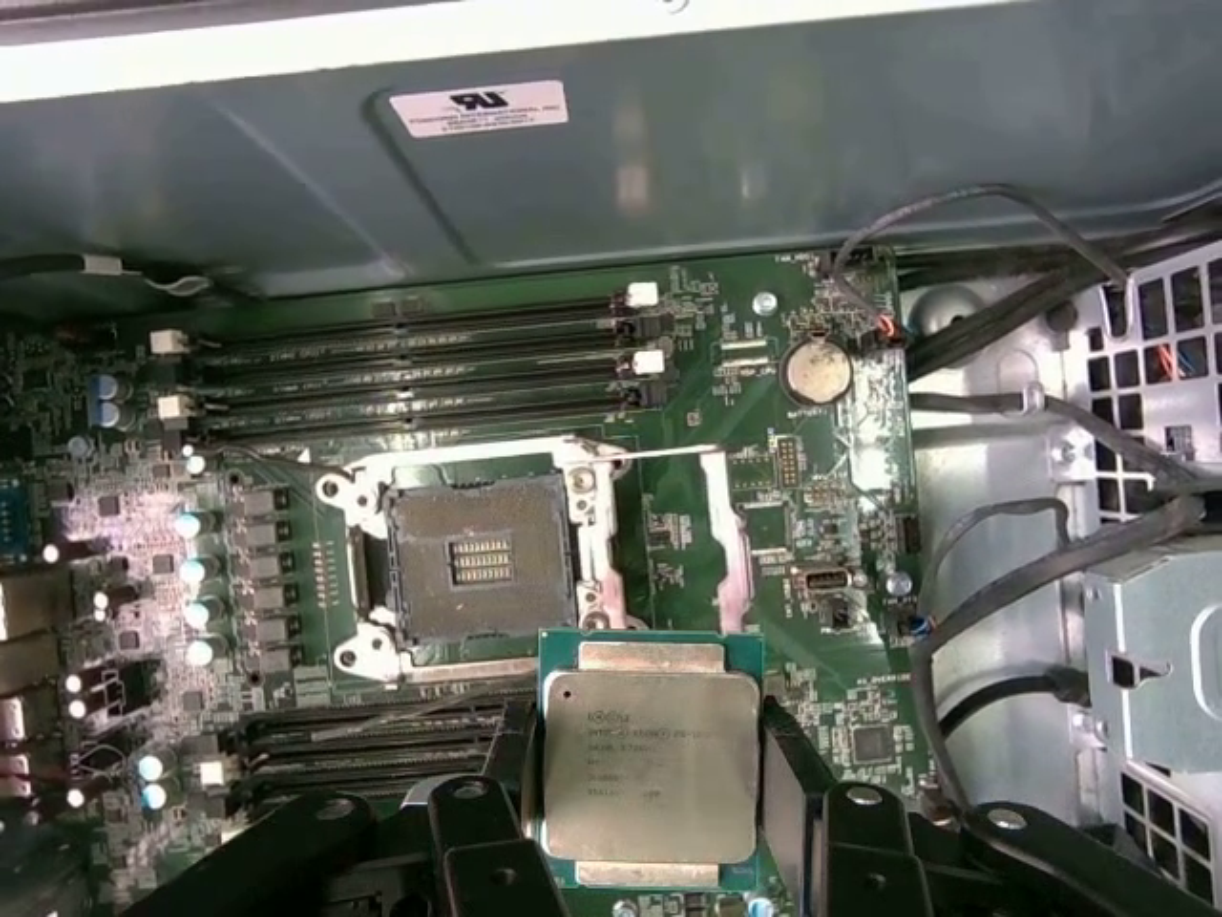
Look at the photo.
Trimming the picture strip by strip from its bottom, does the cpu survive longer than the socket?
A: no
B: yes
A
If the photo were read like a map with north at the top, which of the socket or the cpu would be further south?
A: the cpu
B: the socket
A
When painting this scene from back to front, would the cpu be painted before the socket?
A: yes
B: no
B
